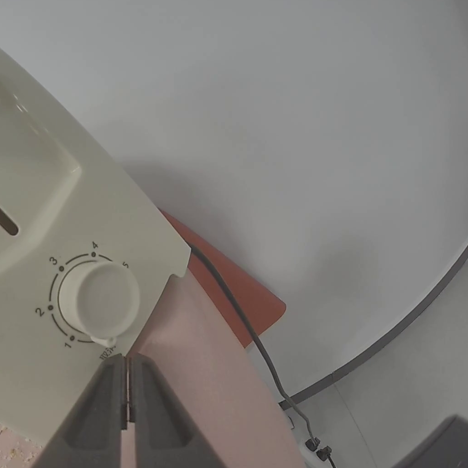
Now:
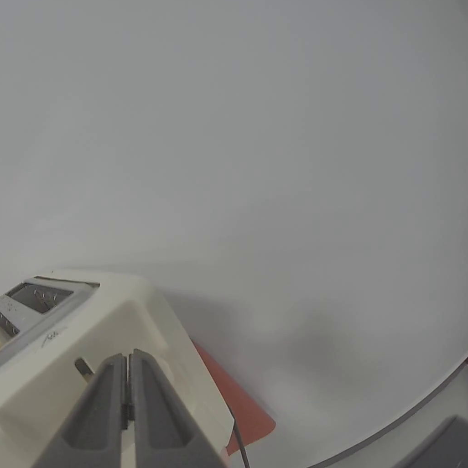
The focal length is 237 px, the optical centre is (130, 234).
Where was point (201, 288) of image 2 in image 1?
[141, 141]
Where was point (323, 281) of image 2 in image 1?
[278, 108]
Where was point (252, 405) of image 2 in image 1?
[249, 279]
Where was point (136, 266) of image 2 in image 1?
hidden
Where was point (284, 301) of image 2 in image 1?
[241, 138]
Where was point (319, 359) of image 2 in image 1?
[311, 213]
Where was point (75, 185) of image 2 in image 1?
out of view
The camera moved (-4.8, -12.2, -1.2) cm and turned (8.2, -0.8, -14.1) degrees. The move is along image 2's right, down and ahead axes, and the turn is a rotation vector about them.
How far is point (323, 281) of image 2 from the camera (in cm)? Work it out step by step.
Match in image 1: (278, 108)
Lens distortion: too large to triangulate
Depth by eye ≈ 24.2 cm
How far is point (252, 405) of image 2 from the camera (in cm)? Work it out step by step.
Match in image 1: (249, 279)
Lens distortion: too large to triangulate
Depth by eye ≈ 28.7 cm
